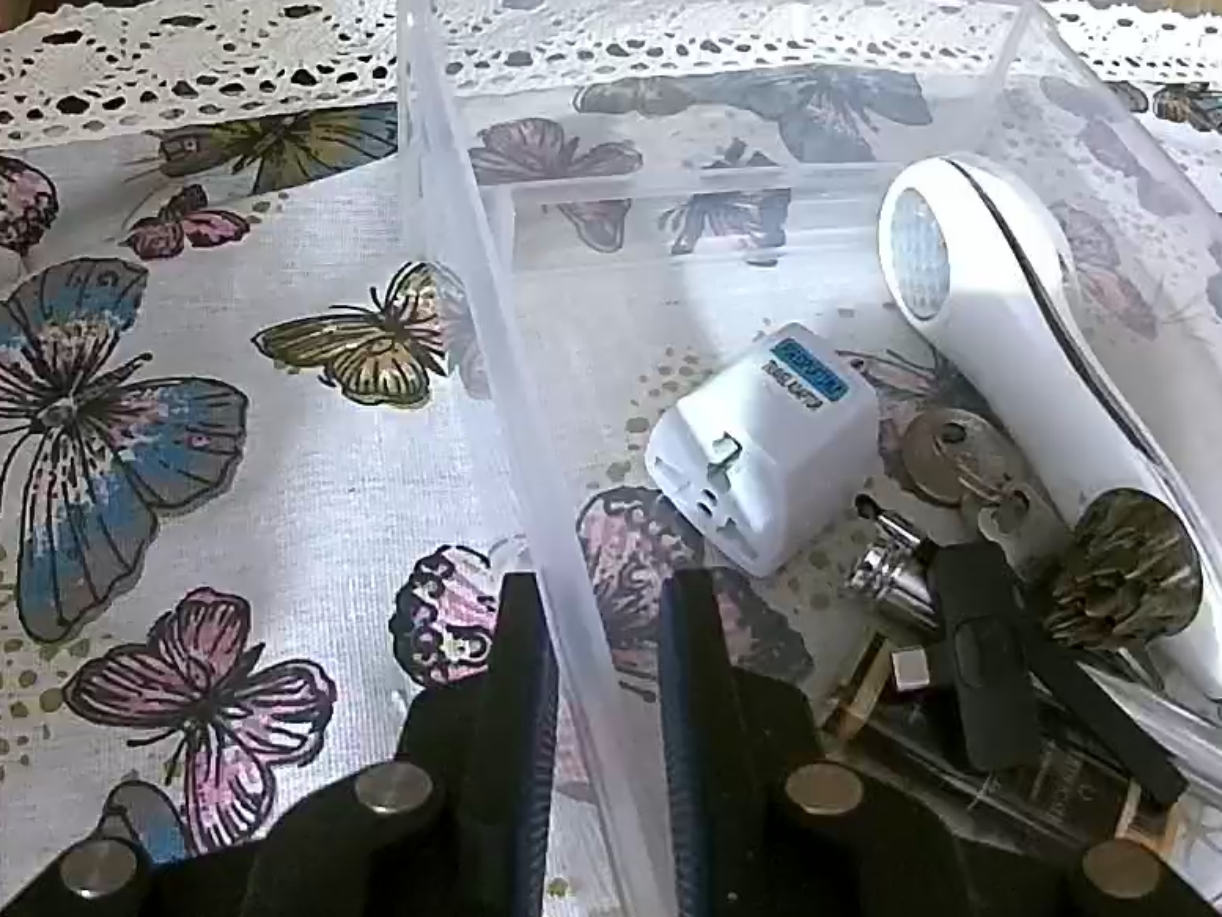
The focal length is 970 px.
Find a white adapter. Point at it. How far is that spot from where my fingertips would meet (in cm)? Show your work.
Where the fingertips would meet: at (610, 614), depth ≈ 13.1 cm
White adapter: at (771, 445), depth ≈ 16.6 cm
Ahead = object depth - fingertip depth = 16.6 - 13.1 = 3.5 cm
Right of the fingertips ≈ 2.8 cm
Down from the fingertips ≈ -2.0 cm
Straight-line distance = sqrt(ahead^2 + right^2 + down^2) = sqrt(3.5^2 + 2.8^2 + (-2.0)^2) = 4.9 cm
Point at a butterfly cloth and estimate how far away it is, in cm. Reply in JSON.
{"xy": [63, 445], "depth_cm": 18.2}
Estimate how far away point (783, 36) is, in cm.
21.9
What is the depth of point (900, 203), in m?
0.231
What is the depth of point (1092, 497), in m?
0.186
